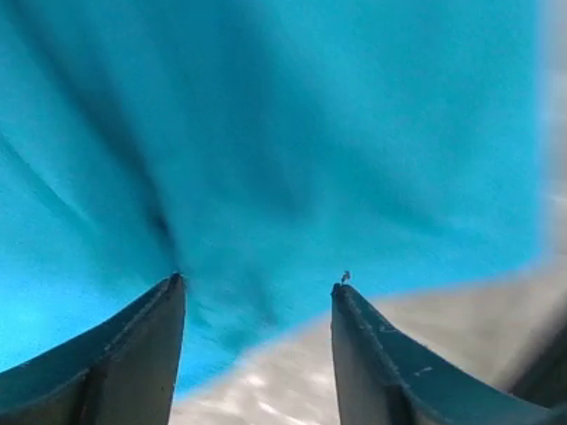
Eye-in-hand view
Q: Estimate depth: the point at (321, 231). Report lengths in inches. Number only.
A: 6.8
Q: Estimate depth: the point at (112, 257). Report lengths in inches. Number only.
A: 6.3
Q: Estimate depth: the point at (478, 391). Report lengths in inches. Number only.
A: 3.1
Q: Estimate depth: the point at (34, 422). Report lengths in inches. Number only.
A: 2.4
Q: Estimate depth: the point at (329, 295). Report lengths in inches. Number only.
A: 7.5
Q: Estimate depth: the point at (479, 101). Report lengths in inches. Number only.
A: 6.2
